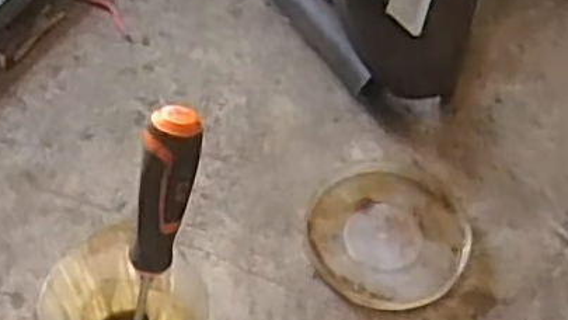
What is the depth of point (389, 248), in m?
0.63
